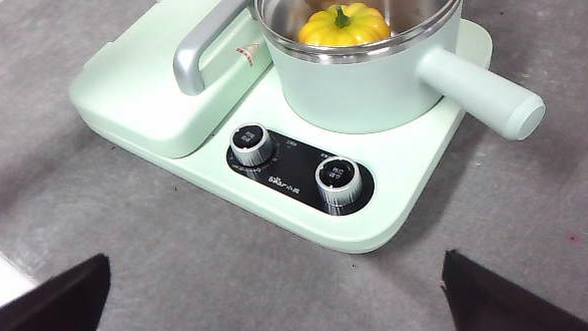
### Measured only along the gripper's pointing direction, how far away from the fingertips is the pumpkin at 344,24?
About 292 millimeters, forward only.

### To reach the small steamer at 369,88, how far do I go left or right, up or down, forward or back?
That's 68 millimeters to the right, 0 millimeters up and 223 millimeters forward.

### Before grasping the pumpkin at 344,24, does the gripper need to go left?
nope

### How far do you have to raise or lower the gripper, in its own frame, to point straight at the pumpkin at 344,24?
Just 40 millimeters up.

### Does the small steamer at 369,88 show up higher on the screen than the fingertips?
Yep.

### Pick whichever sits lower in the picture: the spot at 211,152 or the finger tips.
In the picture, the finger tips appear lower than the spot at 211,152.

